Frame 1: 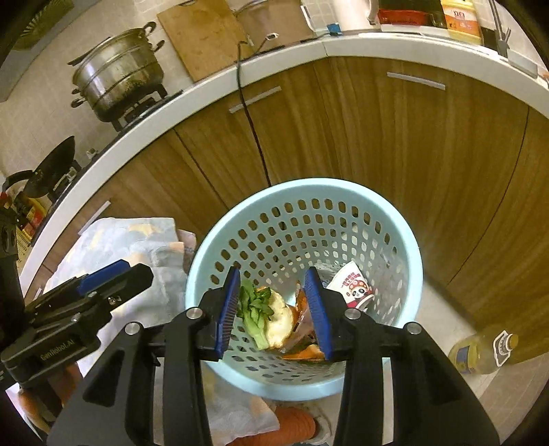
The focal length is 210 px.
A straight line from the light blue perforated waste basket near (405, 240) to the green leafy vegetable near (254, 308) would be 22.6 cm long.
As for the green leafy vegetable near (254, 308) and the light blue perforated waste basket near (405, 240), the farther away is the green leafy vegetable.
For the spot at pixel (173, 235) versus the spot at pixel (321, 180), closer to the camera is the spot at pixel (321, 180).
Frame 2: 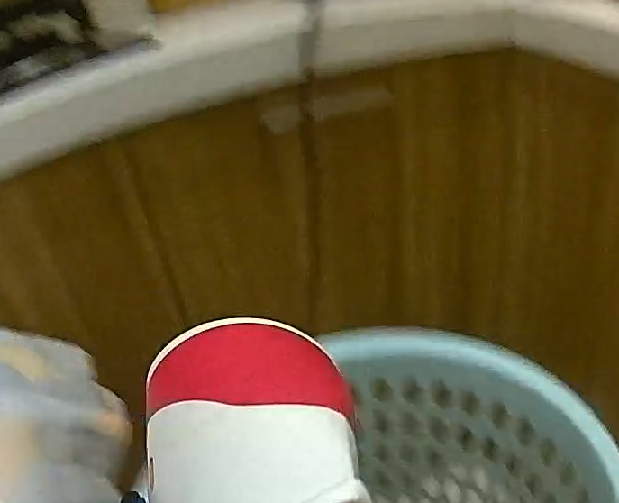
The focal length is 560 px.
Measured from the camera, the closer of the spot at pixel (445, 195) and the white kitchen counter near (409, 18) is the white kitchen counter near (409, 18).
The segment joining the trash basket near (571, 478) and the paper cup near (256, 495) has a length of 27.5 cm.
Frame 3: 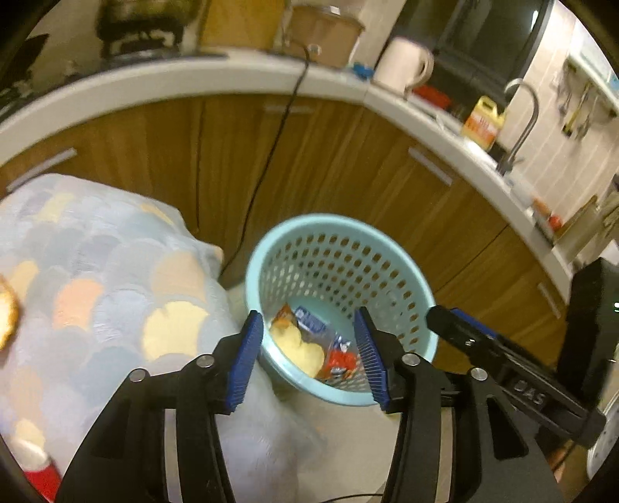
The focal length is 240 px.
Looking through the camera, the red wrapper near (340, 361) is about 36.9 cm away.
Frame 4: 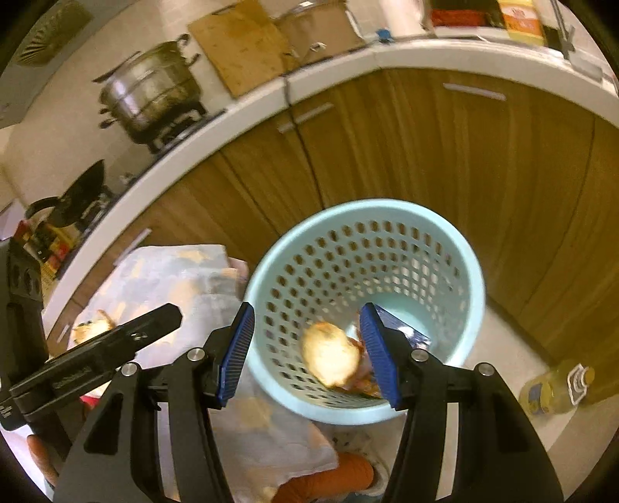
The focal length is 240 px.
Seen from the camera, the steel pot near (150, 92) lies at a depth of 42.6 cm.
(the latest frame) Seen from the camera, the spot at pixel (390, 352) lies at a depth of 7.9 cm.
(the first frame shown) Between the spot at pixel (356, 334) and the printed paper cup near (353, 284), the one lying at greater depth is the printed paper cup near (353, 284).
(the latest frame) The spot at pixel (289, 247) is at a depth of 33.0 cm.
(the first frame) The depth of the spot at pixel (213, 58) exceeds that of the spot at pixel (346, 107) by 15.6 cm.
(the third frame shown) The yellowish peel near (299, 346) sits 33.9 cm from the camera.
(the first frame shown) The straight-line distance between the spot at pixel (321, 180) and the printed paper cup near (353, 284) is 17.4 cm.
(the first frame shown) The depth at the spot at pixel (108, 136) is 70.0 cm.
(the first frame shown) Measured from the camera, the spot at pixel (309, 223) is 33.6 cm away.
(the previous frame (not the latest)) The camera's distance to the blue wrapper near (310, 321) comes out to 45.5 cm.
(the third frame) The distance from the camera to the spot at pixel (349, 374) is 35.6 cm.
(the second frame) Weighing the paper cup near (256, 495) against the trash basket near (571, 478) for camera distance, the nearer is the paper cup.
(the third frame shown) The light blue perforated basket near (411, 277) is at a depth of 35.3 cm.
